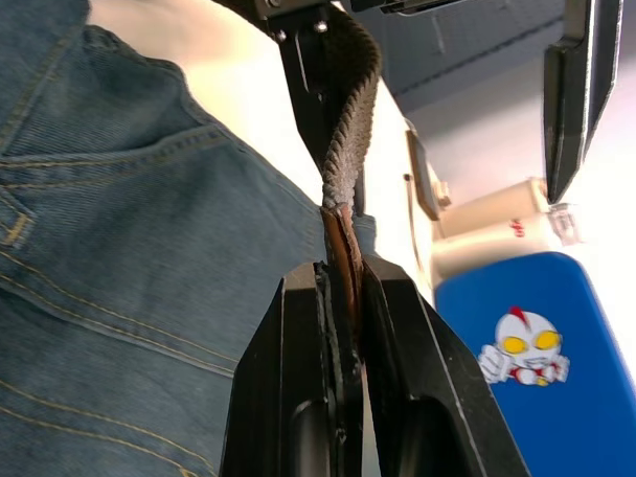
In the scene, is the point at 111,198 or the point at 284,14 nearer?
the point at 284,14

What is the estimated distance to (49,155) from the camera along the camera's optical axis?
0.160 metres

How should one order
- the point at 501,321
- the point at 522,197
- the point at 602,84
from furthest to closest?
the point at 522,197 → the point at 501,321 → the point at 602,84

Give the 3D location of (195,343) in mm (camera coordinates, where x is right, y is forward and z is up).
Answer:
(-63, 210, -54)

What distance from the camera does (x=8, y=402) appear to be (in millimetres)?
133

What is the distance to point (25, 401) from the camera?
0.137m

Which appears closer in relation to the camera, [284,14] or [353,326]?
[353,326]

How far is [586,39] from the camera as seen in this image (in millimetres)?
120

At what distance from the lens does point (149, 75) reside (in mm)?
226

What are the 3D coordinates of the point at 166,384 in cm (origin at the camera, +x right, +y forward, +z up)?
(-7.0, 18.8, -6.7)

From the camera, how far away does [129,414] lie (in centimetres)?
16.8

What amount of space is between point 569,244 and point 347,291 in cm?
64.2

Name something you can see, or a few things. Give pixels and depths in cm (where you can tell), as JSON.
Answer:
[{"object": "denim shorts", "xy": [106, 258], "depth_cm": 17.8}, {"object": "braided belt", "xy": [347, 143]}]

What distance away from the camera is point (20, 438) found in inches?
5.23

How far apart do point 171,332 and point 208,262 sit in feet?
0.168

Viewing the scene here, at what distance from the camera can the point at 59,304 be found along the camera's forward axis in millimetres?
155

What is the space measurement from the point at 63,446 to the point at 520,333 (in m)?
0.520

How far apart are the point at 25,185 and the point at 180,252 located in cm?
8.3
